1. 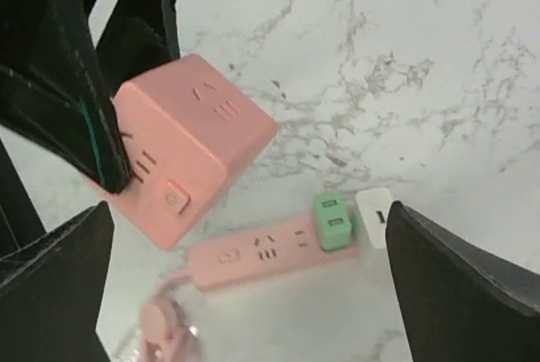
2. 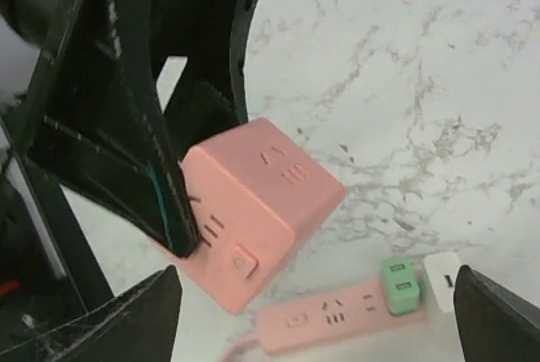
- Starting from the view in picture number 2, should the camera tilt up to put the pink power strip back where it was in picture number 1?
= no
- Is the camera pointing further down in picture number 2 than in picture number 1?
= no
